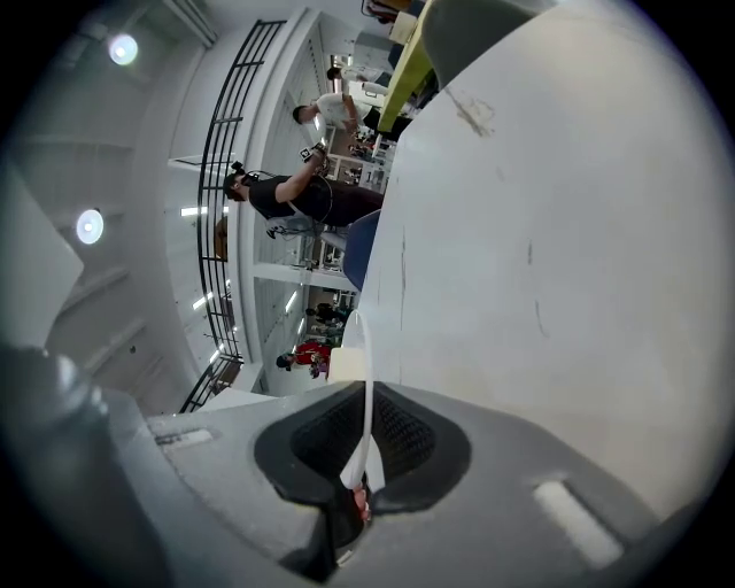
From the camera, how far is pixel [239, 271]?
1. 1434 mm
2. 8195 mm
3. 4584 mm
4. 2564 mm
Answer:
4
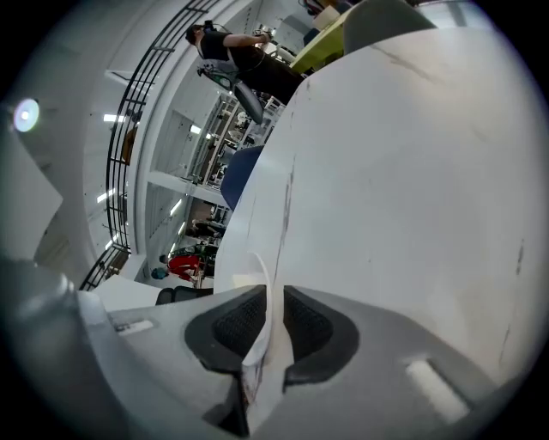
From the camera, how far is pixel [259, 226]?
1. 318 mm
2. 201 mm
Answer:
2
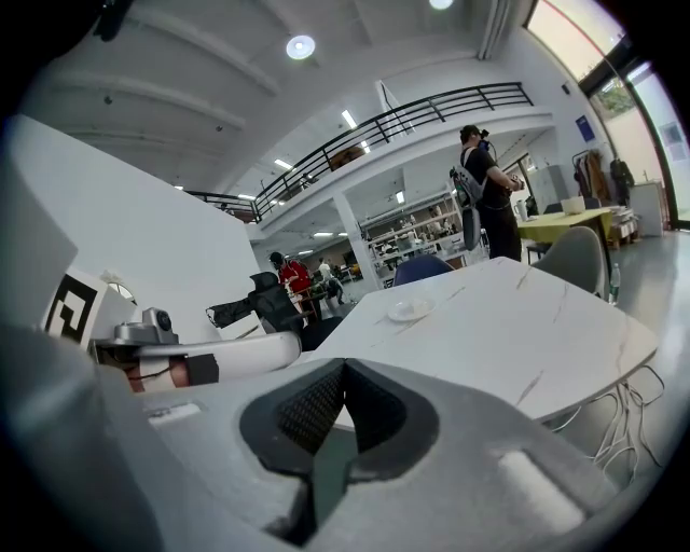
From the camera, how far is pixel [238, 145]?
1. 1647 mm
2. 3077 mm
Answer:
2
